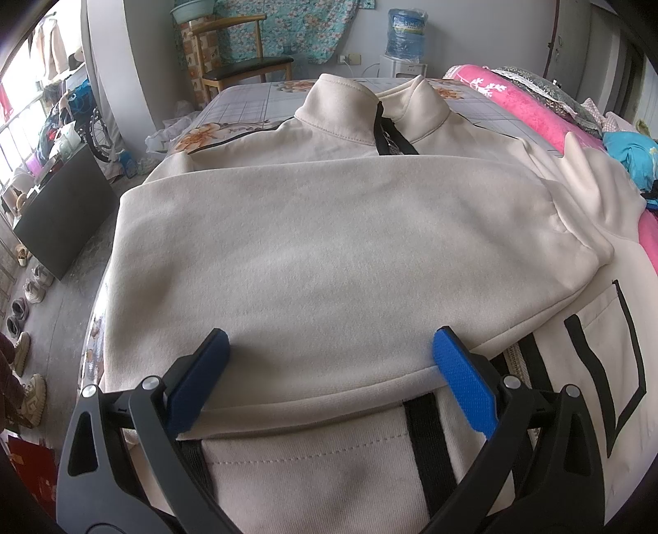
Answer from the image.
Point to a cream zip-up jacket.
<312, 464>

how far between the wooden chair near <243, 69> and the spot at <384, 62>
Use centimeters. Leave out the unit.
102.9

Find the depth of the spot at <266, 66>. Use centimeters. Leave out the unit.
89.0

